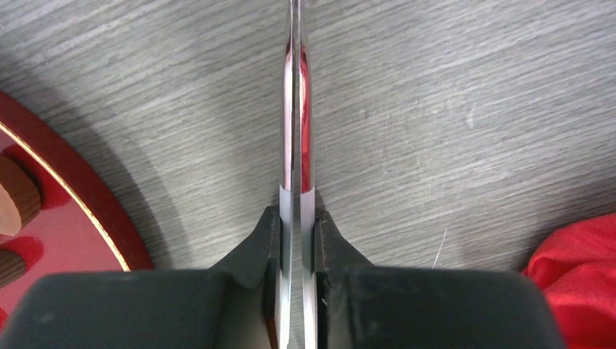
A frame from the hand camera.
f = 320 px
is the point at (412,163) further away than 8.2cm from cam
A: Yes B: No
A
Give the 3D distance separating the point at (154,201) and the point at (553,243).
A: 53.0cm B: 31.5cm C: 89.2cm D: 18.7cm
D
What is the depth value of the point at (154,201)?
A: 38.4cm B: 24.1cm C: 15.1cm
C
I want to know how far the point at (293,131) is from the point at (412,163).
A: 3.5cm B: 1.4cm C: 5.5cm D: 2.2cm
C
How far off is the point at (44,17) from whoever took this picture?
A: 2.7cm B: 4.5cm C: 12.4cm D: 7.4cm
C
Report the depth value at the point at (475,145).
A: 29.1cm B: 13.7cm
B
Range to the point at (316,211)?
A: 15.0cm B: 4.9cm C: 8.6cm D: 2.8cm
A
